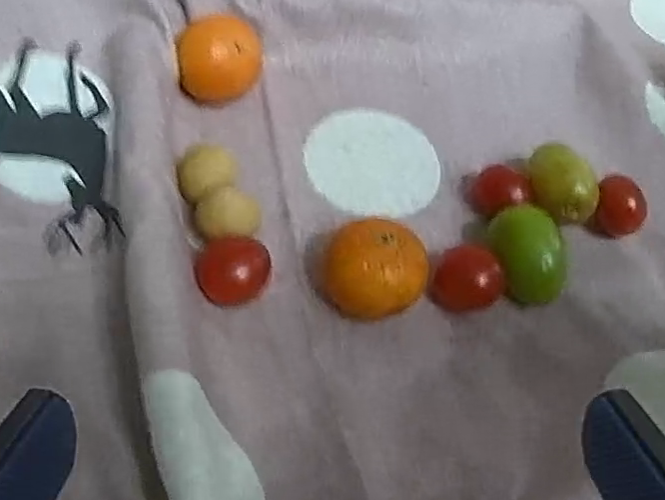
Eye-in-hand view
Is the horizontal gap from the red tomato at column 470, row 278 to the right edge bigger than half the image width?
No
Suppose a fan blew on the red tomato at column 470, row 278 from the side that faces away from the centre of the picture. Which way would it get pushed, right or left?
Left
